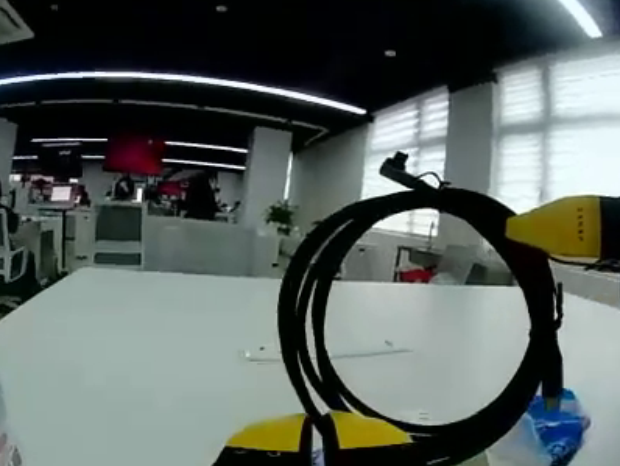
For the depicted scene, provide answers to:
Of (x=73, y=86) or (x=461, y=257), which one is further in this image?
(x=73, y=86)

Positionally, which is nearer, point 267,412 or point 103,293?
point 267,412

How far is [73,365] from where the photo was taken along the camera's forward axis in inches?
12.65

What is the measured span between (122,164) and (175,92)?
1.918m

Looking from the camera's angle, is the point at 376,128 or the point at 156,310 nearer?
the point at 156,310

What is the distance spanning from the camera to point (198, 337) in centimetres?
50.3

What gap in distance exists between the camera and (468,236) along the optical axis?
9.718 feet

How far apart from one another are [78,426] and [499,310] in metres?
1.052

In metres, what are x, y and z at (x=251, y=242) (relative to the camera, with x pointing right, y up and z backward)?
(-0.240, -0.037, -1.344)

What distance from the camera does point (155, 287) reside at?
0.775 metres

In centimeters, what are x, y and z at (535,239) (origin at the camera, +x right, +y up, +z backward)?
(8.9, -0.1, -10.9)

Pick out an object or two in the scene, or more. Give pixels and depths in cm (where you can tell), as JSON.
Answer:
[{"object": "black coiled cable", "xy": [418, 317]}, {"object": "white counter", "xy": [145, 363], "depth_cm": 37.6}]

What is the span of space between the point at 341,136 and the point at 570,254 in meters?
5.992

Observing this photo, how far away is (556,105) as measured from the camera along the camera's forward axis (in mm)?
2036

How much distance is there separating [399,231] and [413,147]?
109.2 centimetres

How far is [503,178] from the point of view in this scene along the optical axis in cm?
259.5

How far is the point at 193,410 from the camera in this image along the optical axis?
29.4 centimetres

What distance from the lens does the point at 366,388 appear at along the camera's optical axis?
0.388m
